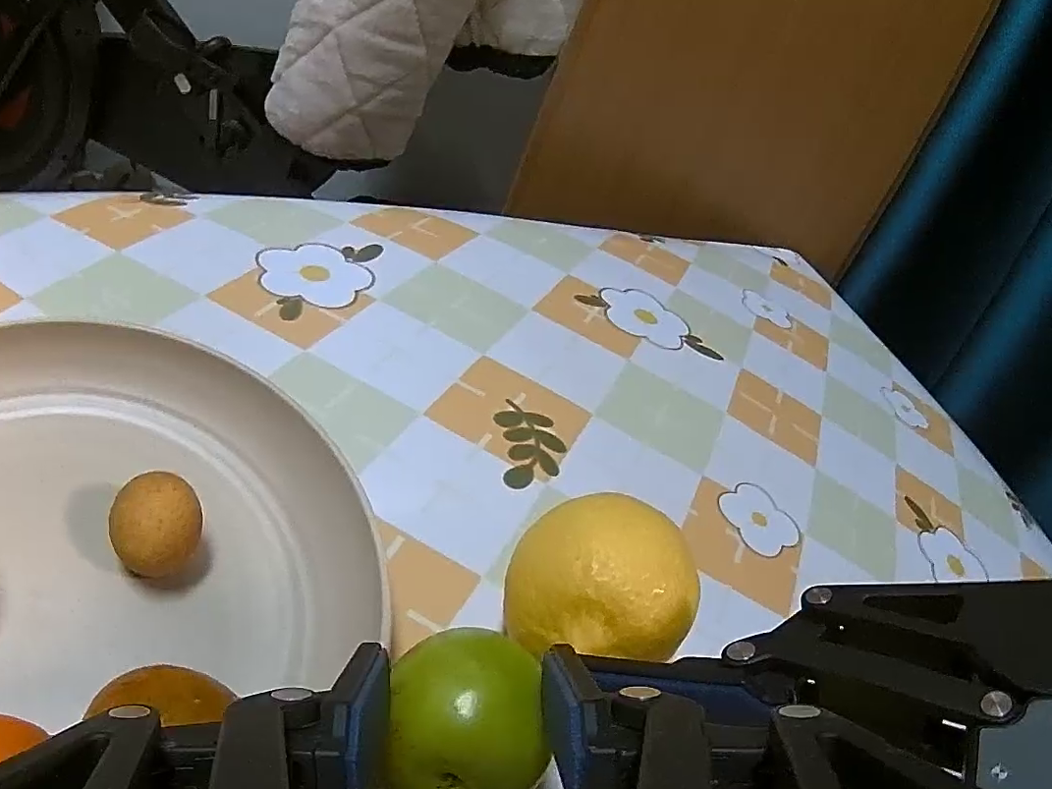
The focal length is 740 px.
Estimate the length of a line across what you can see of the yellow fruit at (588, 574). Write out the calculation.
Real span ≈ 5.4 cm
Opposite edges: (507, 569), (698, 581)
Apparent span = sqrt((698 - 507)^2 + (581 - 569)^2) = 191 px
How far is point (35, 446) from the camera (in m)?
0.21
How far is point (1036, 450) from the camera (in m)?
0.47
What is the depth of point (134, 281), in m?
0.29
